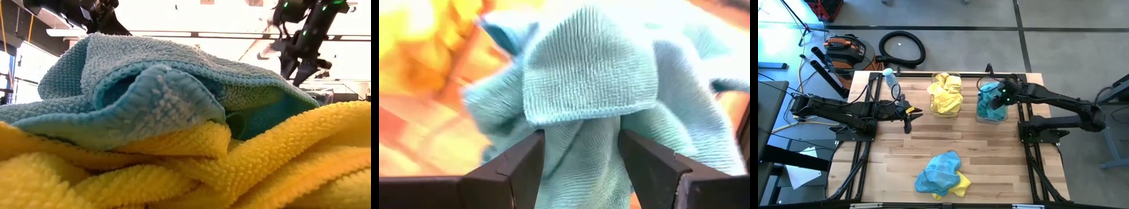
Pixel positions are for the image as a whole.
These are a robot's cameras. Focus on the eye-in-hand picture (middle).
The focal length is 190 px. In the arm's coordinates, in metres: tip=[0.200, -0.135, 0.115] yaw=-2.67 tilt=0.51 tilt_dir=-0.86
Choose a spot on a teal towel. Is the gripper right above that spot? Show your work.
Teal towel: at (594, 87)
Where the gripper would land: (585, 137)
Gap right in the picture ≈ 0.005 m
Gap up in the picture ≈ 0.025 m
Picture right, in the arm's axes = (cos(yaw), sin(yaw)) = (cos(-2.67), sin(-2.67)) = (-0.891, -0.454)
Picture up, in the arm's axes = (-sin(yaw), cos(yaw)) = (0.454, -0.891)
Move = gap right × picture right + gap up × picture up = 0.005 × (-0.891, -0.454) + 0.025 × (0.454, -0.891) = (0.007, -0.025) m
Target = tip + move = (0.200, -0.135) + (0.007, -0.025) = (0.207, -0.160) m
Length of the move = √(0.007² + (-0.025)²) = 0.026 m
Lined up (within 0.02 m)? 0.026 ≥ 0.02, so no
